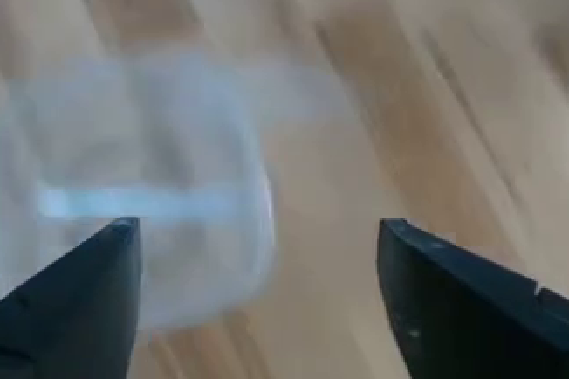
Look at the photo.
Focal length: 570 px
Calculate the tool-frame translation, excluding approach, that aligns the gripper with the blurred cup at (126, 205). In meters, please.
Move 0.044 meters to the left and 0.047 meters down.
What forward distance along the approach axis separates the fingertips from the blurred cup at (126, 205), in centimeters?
10.8 centimeters from the fingertips.
